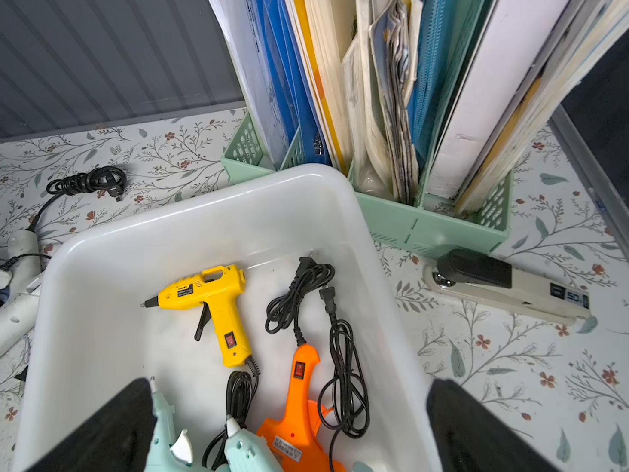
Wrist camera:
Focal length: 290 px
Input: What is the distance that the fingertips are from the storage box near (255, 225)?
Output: It's 0.248 m.
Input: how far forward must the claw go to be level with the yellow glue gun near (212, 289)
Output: 0.219 m from the fingertips.
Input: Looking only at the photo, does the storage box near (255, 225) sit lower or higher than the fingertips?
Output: In the photo, the storage box near (255, 225) appears higher than the fingertips.
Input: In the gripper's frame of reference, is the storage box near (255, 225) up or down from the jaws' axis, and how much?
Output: Shift 0.056 m down.
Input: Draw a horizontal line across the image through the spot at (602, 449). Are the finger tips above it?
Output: Yes.
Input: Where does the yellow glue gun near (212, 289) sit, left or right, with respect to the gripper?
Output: Looks like left.
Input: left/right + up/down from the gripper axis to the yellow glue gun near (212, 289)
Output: Shift 0.103 m left and 0.128 m down.
